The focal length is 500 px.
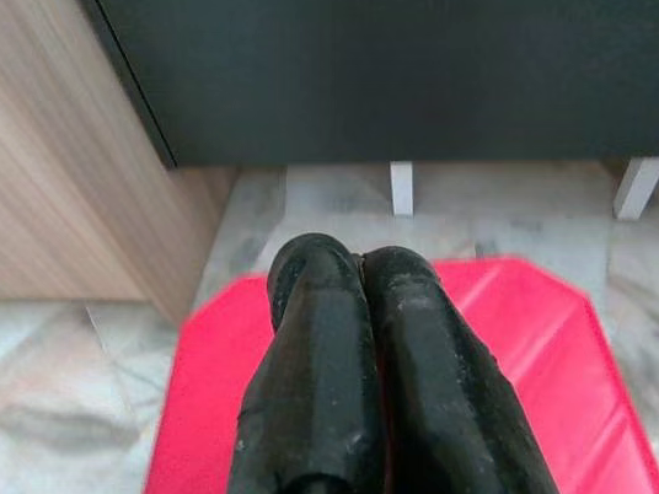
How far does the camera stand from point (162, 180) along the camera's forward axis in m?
0.761

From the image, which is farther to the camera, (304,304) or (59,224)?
(59,224)

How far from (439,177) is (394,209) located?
0.132 metres

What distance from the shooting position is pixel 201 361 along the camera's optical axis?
29.0 cm

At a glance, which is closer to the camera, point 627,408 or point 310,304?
point 310,304

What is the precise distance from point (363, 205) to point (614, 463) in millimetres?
757

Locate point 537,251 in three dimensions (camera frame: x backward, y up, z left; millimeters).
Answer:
(-840, -8, -361)

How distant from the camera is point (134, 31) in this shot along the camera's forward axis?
1.907 feet

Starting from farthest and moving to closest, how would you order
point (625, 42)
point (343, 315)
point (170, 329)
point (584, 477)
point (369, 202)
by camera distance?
point (369, 202), point (170, 329), point (625, 42), point (584, 477), point (343, 315)

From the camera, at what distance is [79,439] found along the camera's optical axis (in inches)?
29.29

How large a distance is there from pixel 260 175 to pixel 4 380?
585 millimetres

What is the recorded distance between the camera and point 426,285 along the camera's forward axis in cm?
7.5

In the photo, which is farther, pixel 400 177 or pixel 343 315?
pixel 400 177

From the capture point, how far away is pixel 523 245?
0.852 metres

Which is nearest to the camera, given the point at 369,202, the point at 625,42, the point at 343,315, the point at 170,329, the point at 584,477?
the point at 343,315

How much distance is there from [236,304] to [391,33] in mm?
392

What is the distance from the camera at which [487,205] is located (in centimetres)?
91.5

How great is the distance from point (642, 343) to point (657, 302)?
8.3 cm

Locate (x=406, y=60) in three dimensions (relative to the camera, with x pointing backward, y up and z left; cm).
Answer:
(-57.6, 22.3, -9.1)

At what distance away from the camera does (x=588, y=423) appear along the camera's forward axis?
240 millimetres

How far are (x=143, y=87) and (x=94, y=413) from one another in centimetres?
49.5

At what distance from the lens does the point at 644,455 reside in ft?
0.754

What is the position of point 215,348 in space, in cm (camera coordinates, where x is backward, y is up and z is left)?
(-29.2, -6.0, 6.8)
